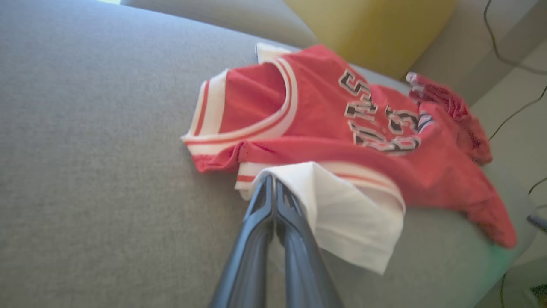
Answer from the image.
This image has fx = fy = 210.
Prompt: How far does the camera sit from the yellow cushion at (372, 31) (inches)?
Response: 24.5

Prompt: For this image, determine the depth of the spot at (292, 144). Answer in inches.
Response: 5.7

Prompt: Based on this photo, what's the distance between the yellow cushion at (372, 31) and the spot at (250, 241) (inches)?
Response: 30.1

Prompt: Tell me if the spot at (280, 119) is beyond 3.8 inches from the camera. Answer yes or no.
Response: Yes.

Prompt: Which one is more in the foreground, the spot at (171, 242) or the spot at (195, 51)?
Response: spot at (171, 242)

Prompt: Range to the spot at (110, 280) (inches)?
Response: 3.8

Prompt: Camera distance of the spot at (502, 70) (inches)?
Response: 25.8

Prompt: Tell me if the spot at (250, 241) is nearer to the camera than 2 inches. Answer yes or no.
Response: No.

